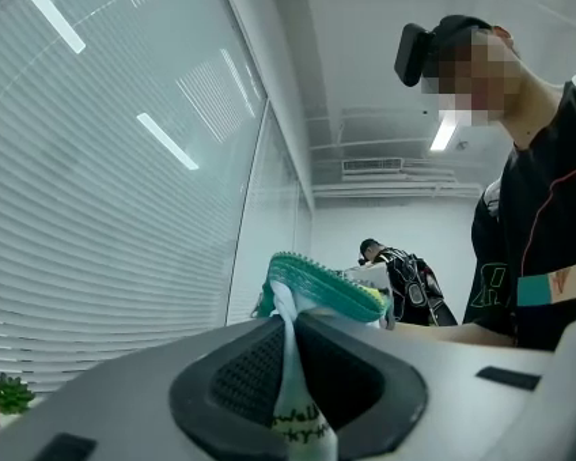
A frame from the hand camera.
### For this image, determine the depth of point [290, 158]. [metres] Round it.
1.85 metres

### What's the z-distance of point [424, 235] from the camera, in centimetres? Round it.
278 centimetres

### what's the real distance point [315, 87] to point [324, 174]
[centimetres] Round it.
136 centimetres

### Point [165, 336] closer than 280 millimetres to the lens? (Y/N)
N

